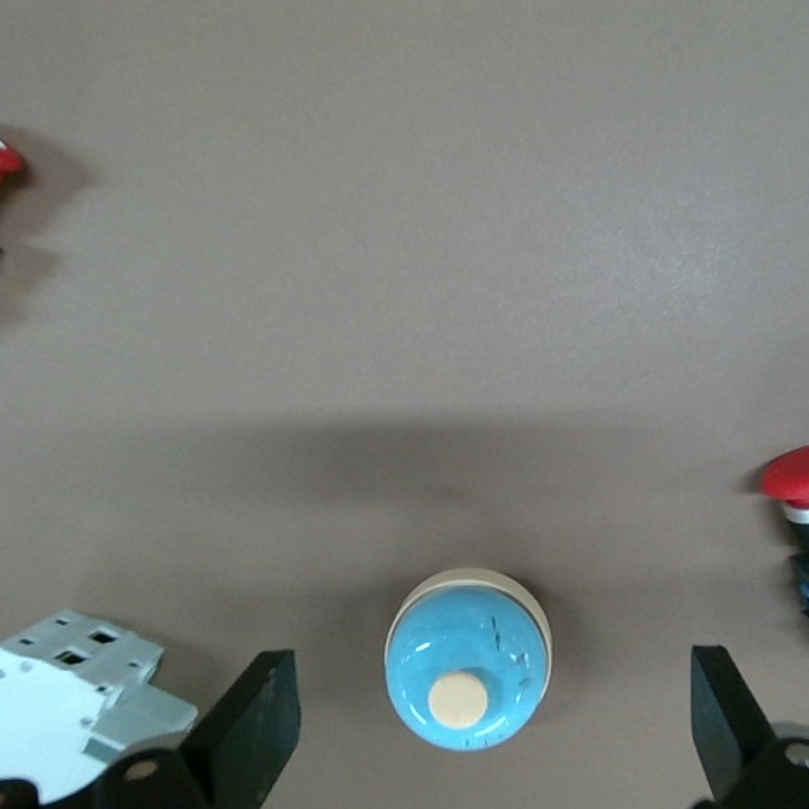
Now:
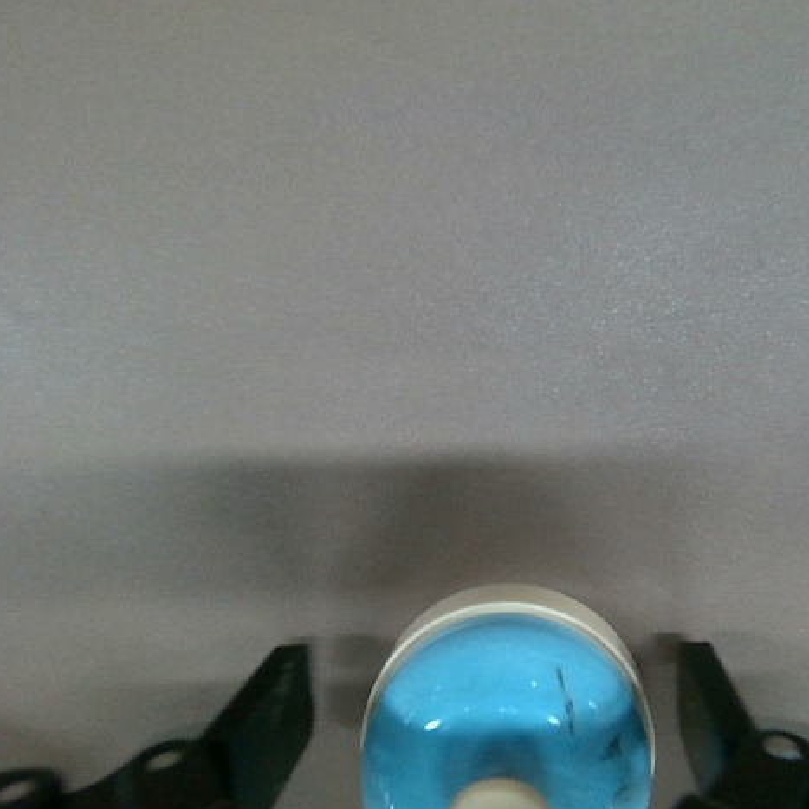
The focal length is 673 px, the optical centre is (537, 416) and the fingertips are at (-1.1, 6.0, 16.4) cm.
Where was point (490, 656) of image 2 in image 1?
[457, 609]
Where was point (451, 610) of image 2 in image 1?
[437, 583]
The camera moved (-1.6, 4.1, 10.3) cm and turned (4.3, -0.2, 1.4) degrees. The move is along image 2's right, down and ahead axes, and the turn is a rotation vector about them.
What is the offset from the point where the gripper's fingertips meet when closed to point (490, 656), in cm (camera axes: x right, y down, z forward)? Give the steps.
Same point in image 1: (457, 609)
Lens distortion: small, but the parallax is too slight for a reliable depth
Depth by eye: about 13.0 cm
Right of the camera = (x - centre x) * depth / focal length = (490 - 537) * 13.0 / 673 = -0.9 cm
Down from the camera = (y - centre y) * depth / focal length = (656 - 416) * 13.0 / 673 = 4.6 cm
Offset = (right, down, depth) - fingertips = (-0.9, 4.6, 13.0) - (-1.1, 6.0, 16.4) = (0.2, -1.4, -3.4) cm
Would the fingertips close on that exact spot? maybe
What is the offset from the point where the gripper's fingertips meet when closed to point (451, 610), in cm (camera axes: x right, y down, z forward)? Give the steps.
Same point in image 1: (437, 583)
Lens distortion: small
Corrected for the turn = (437, 583) rotated by (-4.3, 0.2, -1.4) degrees = (442, 640)
Shift in y = 640 - 610 = 30 px
Pixels from centre = 640 - 416 = 224 px
Depth = (focal length * move down - pixels from centre * move ahead) / shift = (673 * 4.1 - 224 * 10.3) / 30 = (2759.3 - 2307.2) / 30 = 452.1 / 30 = 15.1 cm
Right of the camera = (x - centre x) * depth / focal length = (451 - 537) * 15.1 / 673 = -1.9 cm
Down from the camera = (y - centre y) * depth / focal length = (610 - 416) * 15.1 / 673 = 4.4 cm
Offset = (right, down, depth) - fingertips = (-1.9, 4.4, 15.1) - (-1.1, 6.0, 16.4) = (-0.8, -1.6, -1.3) cm
Would the fingertips close on that exact spot? maybe
